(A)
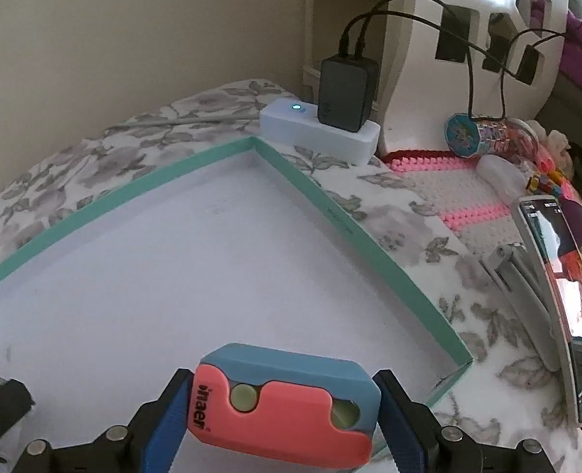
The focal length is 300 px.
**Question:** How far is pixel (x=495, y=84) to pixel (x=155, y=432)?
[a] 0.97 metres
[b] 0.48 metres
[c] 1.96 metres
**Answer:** [b] 0.48 metres

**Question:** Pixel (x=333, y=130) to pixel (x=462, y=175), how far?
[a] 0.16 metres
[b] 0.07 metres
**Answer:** [a] 0.16 metres

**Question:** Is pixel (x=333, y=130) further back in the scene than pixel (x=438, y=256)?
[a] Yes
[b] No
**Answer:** [a] Yes

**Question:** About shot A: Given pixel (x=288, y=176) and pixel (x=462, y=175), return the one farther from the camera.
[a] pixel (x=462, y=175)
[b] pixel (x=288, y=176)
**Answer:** [a] pixel (x=462, y=175)

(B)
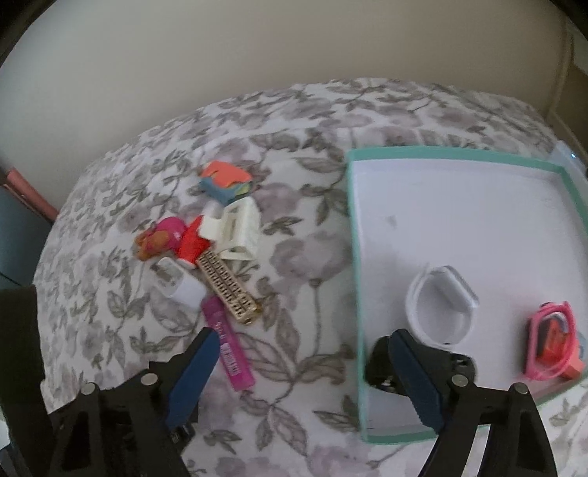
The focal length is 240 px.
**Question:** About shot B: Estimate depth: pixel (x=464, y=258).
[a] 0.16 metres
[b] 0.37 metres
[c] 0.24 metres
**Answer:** [a] 0.16 metres

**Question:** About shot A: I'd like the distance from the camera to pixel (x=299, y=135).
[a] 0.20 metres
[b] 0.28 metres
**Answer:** [b] 0.28 metres

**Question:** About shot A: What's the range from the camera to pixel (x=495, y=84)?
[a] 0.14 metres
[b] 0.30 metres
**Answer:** [b] 0.30 metres

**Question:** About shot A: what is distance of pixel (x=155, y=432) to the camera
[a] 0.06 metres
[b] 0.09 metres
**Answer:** [a] 0.06 metres

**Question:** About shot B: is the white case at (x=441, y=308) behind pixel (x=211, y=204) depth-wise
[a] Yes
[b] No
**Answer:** [b] No

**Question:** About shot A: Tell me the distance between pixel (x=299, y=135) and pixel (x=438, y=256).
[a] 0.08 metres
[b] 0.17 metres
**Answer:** [b] 0.17 metres

